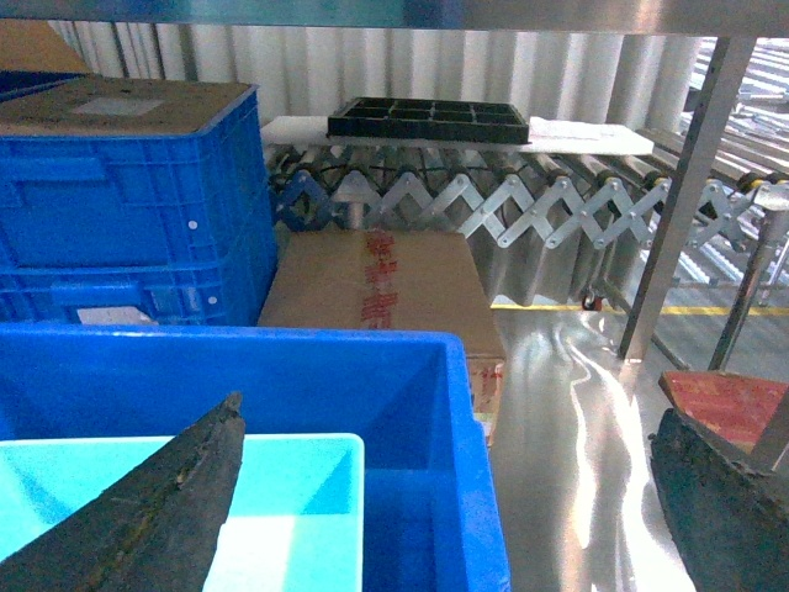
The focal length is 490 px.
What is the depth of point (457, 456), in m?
0.34
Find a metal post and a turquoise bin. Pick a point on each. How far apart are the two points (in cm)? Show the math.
Metal post: pixel (683, 196), depth ≈ 84.9 cm
Turquoise bin: pixel (282, 493), depth ≈ 46.0 cm
Offset across the image ≈ 70.3 cm
Depth offset = 84.9 - 46.0 = 38.9 cm
Total distance = √(offset across the image² + depth offset²) = √(70.3² + 38.9²) = 80.3 cm
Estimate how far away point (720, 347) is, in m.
1.23
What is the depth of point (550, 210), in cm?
111.3
